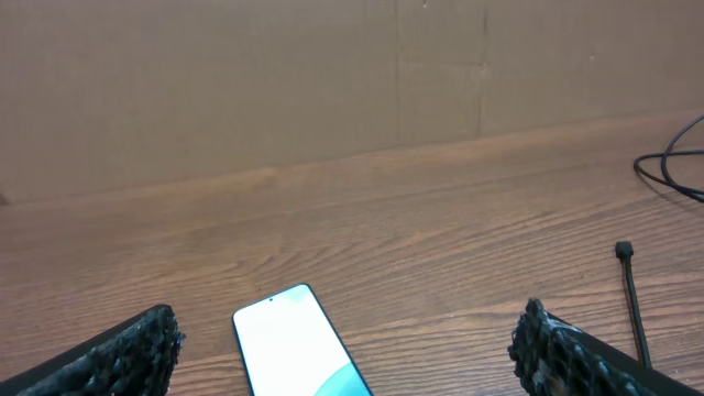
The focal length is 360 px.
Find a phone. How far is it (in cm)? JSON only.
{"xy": [299, 363], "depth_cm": 27.2}
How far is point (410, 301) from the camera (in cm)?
32.7
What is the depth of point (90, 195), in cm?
60.7
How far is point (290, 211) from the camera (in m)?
0.491
